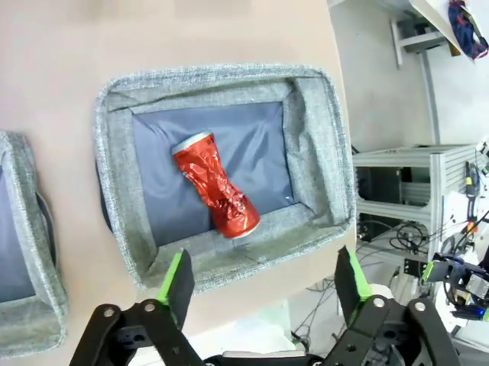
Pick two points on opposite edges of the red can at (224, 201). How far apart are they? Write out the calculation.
Real span ≈ 12.5 cm
Edge pixels: (188, 139), (244, 235)
Span in the image = √((244 − 188)² + (235 − 139)²) = 111 px
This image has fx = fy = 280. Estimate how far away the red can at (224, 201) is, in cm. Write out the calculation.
Distance = focal length × real span ÷ span in the image = 280 × 12.5 ÷ 111 = 31.5 cm
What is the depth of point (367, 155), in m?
1.42
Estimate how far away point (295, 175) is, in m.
0.39
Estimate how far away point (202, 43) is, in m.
0.33
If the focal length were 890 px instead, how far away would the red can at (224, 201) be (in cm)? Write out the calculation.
Distance = focal length × real span ÷ span in the image = 890 × 12.5 ÷ 111 = 100.2 cm
